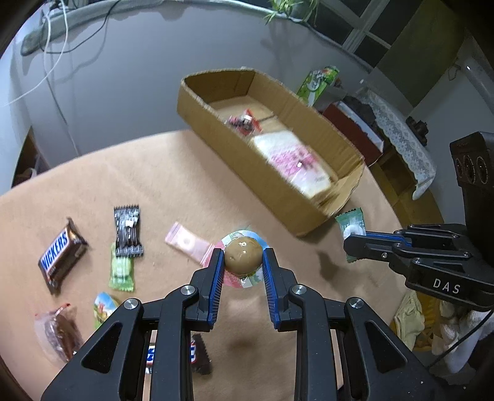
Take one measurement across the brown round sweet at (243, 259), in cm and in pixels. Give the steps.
Real span: about 2.5 cm
Opposite edges: (243, 236), (243, 275)
Apparent span = 275 - 236 = 39 px
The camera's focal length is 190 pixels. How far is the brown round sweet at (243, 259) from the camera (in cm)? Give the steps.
Distance = focal length * real span / apparent span = 190 * 2.5 / 39 = 12.2 cm
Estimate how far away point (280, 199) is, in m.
0.195
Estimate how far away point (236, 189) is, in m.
0.225
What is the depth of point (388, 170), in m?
1.176
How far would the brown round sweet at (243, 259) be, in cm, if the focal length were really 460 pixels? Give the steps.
Distance = focal length * real span / apparent span = 460 * 2.5 / 39 = 29.5 cm
